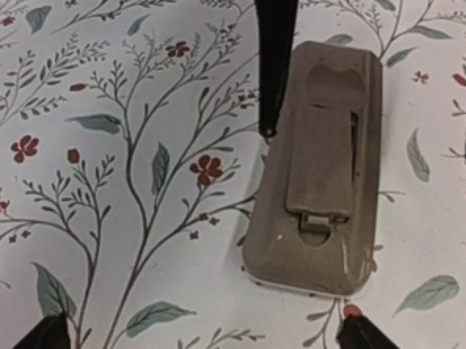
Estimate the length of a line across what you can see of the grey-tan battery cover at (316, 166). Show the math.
Actual size ≈ 4.8 cm
Endpoints: (267, 159), (379, 177)
Size in the image = sqrt((379 - 267)^2 + (177 - 159)^2) = 113 px
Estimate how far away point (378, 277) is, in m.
0.161
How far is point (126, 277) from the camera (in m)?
0.170
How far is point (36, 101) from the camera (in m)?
0.243
